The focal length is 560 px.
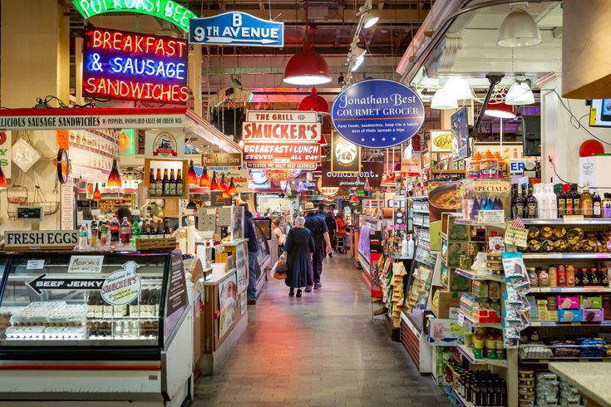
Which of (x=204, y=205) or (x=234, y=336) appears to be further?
(x=204, y=205)

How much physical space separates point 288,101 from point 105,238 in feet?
41.6

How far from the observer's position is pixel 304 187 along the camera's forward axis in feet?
113

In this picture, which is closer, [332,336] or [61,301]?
[61,301]

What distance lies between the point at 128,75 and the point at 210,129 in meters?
1.47

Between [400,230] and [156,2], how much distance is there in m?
6.17

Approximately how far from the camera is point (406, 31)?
1242 centimetres

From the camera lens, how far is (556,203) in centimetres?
477

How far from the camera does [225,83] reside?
1527 centimetres

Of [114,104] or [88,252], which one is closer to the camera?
[88,252]

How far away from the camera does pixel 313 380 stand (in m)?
6.21

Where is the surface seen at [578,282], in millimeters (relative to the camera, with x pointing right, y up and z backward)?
(2350, -682, -4801)

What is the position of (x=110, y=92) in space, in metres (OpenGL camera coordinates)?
(-2.31, 1.32, -6.63)

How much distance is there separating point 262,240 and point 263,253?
0.33 meters

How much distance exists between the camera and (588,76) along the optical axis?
2.19m

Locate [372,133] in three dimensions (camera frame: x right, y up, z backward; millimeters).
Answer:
(835, 882, -7016)

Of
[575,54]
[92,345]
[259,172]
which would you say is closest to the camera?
[575,54]

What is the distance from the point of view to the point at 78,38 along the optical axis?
10055 millimetres

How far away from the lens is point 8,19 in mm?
8609

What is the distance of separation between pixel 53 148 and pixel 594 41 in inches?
315

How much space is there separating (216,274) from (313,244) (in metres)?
5.37

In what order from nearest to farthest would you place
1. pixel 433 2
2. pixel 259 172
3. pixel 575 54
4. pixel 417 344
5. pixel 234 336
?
pixel 575 54 < pixel 417 344 < pixel 234 336 < pixel 433 2 < pixel 259 172

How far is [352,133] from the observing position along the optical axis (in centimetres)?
708
